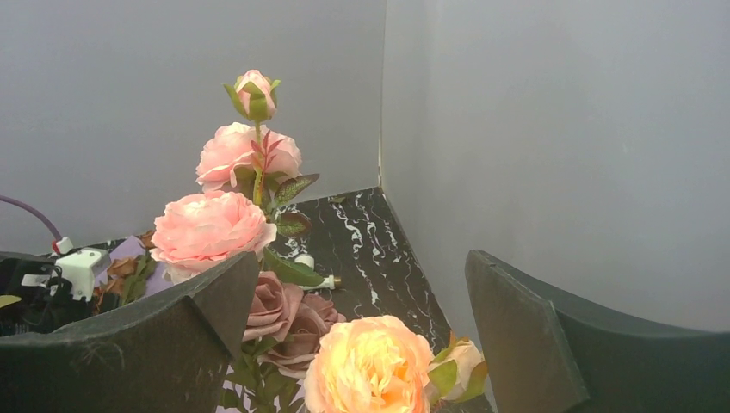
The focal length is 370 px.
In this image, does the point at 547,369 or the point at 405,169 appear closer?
the point at 547,369

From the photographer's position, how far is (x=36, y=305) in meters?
0.462

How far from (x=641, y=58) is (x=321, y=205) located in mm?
727

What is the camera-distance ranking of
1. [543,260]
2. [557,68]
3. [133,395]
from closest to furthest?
[133,395] → [557,68] → [543,260]

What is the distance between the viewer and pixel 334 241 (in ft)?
2.668

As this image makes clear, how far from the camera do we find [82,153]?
0.670 meters

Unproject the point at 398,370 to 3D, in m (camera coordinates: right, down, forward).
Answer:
(0.017, 0.084, 0.194)

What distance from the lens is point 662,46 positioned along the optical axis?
0.210 m

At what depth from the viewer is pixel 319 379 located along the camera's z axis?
199 millimetres

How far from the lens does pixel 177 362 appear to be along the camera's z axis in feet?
0.282

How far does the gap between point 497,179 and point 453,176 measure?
0.110 meters

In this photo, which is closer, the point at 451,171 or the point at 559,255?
the point at 559,255

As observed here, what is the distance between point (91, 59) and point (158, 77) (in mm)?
94

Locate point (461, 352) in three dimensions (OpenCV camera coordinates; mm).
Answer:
(44, 66, 172)

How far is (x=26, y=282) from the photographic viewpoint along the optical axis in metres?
0.445

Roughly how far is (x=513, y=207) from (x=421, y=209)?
29.6 centimetres

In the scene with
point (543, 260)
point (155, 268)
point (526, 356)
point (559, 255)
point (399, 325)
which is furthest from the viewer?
point (155, 268)

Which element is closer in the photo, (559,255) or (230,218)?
(230,218)

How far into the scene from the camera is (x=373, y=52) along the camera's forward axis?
71.4 cm

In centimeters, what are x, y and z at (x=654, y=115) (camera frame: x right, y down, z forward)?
(17.3, -5.7, 22.1)

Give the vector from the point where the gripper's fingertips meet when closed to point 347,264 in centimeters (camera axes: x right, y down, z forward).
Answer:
(-3.6, 9.2, 62.1)

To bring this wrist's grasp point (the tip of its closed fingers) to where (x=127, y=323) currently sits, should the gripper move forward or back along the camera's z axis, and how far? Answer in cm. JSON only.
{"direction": "back", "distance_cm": 7.3}

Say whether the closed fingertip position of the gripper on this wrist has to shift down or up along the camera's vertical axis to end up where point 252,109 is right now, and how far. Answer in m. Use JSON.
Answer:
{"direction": "up", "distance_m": 0.082}

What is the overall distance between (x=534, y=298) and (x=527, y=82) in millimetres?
285

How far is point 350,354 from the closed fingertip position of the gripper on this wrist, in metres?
0.079

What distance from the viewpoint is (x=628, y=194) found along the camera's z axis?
0.815 feet

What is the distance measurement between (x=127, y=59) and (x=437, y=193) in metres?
0.541
